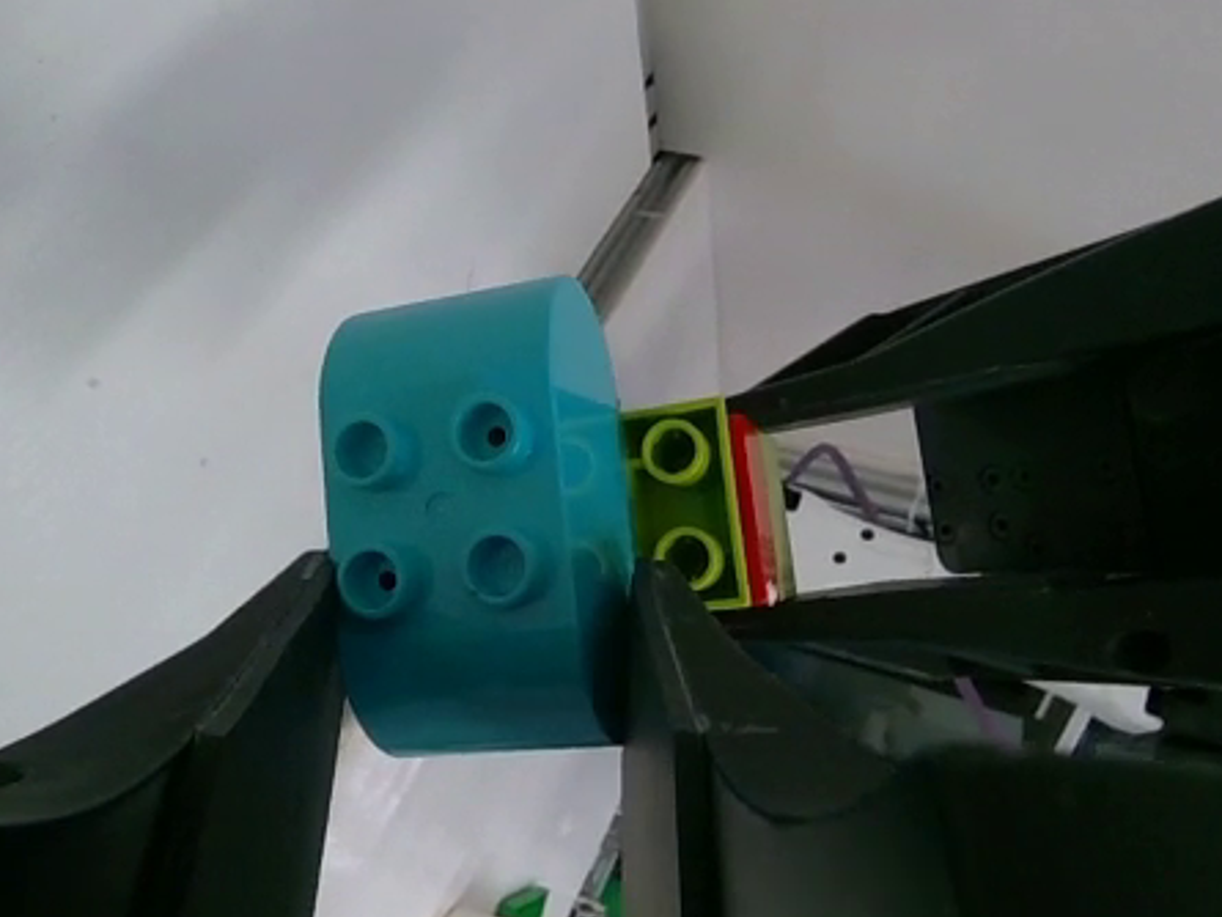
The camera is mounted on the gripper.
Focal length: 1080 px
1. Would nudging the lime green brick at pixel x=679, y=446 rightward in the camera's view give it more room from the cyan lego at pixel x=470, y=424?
Yes
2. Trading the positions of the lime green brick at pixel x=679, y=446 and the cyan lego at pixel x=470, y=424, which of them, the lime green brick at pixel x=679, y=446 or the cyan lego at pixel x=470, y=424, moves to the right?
The cyan lego
